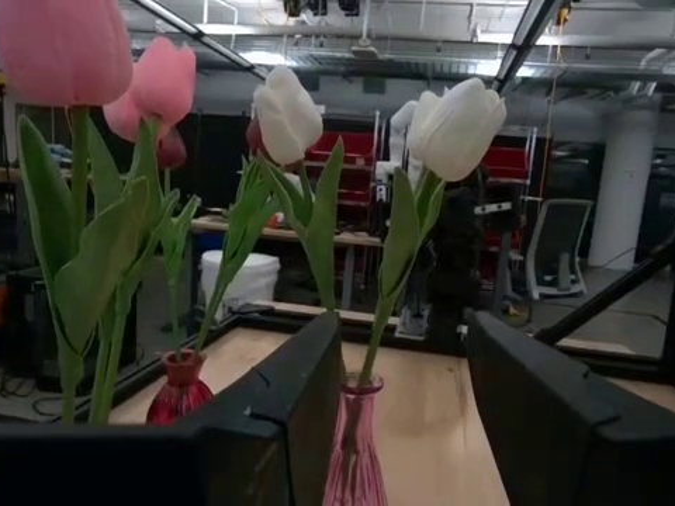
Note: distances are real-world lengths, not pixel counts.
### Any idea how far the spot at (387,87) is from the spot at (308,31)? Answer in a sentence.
A string stretched from the spot at (387,87) to the spot at (308,31) would measure 1.0 meters.

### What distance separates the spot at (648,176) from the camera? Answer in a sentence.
The scene depth at the spot at (648,176) is 4.5 meters.

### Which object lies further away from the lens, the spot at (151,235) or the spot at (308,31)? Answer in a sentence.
When the spot at (151,235) and the spot at (308,31) are compared by camera distance, the farther is the spot at (308,31).

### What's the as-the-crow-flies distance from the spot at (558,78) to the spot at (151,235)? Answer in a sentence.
The direct distance between the spot at (558,78) and the spot at (151,235) works out to 5.1 meters.

